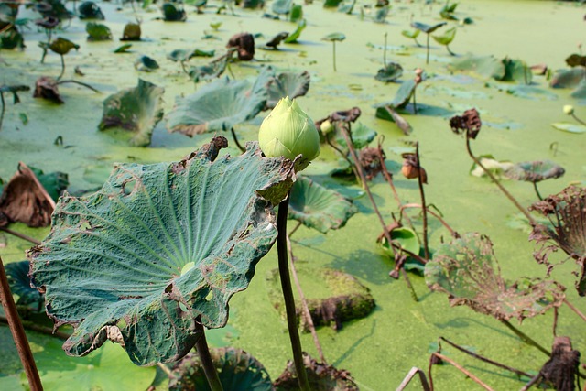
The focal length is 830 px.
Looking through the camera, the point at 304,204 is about 2230 mm away.
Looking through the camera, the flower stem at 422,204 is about 2179 mm away.
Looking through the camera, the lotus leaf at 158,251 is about 1343 mm away.
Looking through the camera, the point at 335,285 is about 2088 mm away.
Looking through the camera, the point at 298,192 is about 2246 mm away.
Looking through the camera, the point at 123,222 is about 1356 mm away.
